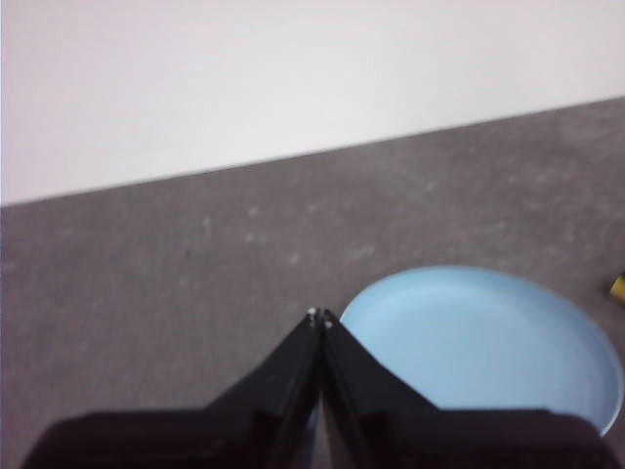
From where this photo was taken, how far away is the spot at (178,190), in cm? ~70.4 centimetres
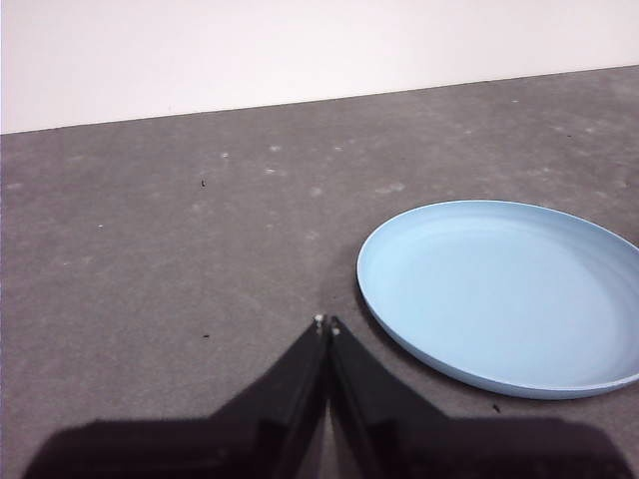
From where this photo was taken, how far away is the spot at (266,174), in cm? ~52.1 centimetres
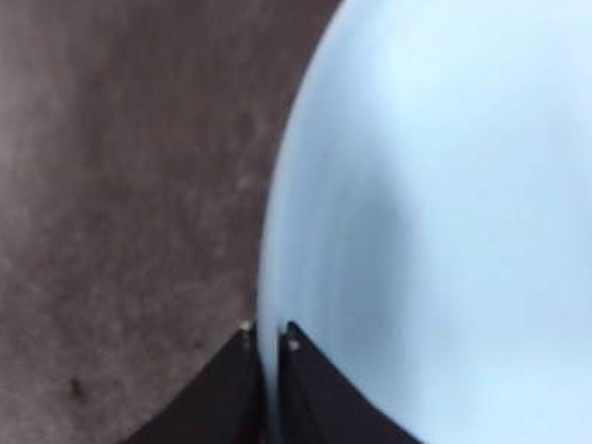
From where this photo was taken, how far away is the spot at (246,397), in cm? ~10.1 centimetres
